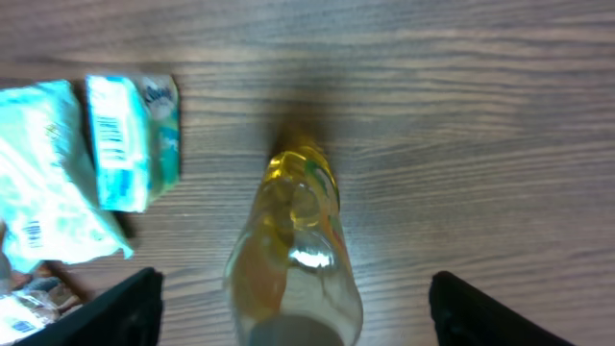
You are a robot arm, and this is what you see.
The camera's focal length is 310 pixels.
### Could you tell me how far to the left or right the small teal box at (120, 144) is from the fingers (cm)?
left: 9.7 cm

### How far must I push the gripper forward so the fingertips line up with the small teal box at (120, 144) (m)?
0.081 m

